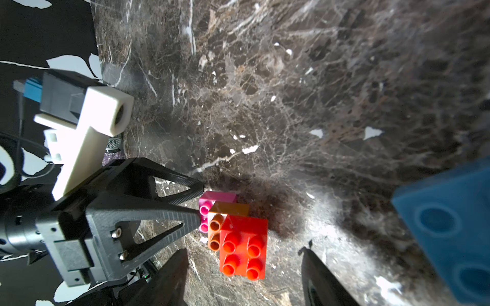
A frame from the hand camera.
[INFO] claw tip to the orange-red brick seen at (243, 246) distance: 25 millimeters
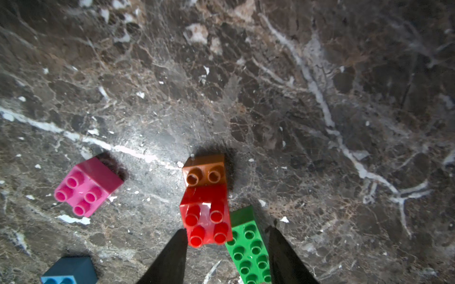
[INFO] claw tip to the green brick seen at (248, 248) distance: 56 millimeters
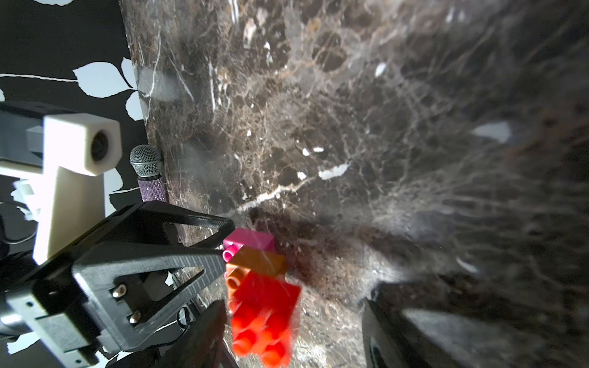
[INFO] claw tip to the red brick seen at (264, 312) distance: 27 millimeters
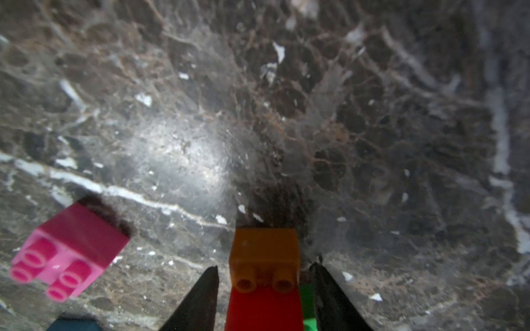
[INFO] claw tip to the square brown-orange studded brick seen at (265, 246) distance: 20 millimeters
